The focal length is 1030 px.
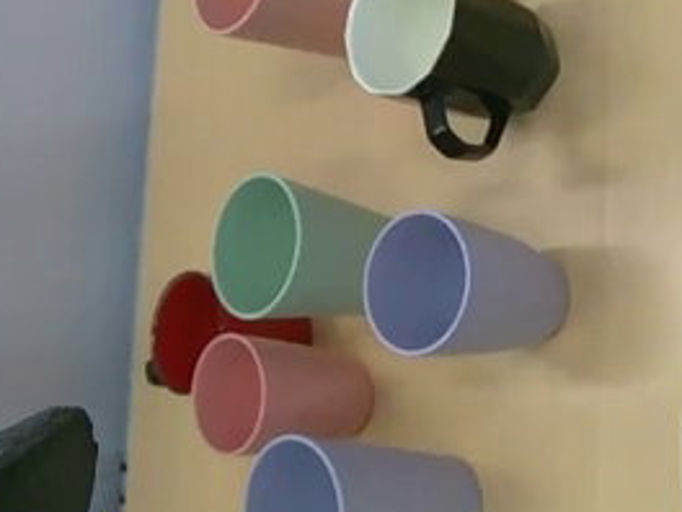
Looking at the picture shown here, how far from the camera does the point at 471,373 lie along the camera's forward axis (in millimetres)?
646

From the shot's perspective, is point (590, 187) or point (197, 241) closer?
point (590, 187)

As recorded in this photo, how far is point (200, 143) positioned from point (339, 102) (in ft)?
0.600

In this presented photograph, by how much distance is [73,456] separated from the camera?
14.4cm

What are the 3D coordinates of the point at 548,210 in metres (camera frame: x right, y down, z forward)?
(0.126, -0.027, 0.613)

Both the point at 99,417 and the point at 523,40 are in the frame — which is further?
the point at 99,417

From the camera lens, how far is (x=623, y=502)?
1.804ft

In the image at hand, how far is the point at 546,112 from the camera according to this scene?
0.623 m

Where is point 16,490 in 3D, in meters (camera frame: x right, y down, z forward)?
(-0.039, 0.028, 0.126)

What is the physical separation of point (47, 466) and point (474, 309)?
0.398 meters

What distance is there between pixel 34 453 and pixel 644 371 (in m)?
0.467

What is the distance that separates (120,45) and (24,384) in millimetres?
327

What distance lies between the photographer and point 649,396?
54.5 centimetres

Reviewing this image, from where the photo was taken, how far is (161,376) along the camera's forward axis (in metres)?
0.757

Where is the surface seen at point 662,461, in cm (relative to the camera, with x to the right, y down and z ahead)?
(17.3, 11.1, 53.5)

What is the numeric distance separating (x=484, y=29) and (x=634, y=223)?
13.7 cm

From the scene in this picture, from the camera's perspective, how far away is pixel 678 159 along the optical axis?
549mm

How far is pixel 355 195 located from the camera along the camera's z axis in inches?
29.44

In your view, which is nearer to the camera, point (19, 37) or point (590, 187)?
point (590, 187)

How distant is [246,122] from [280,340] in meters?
0.215

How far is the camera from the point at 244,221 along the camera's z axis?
0.643 metres
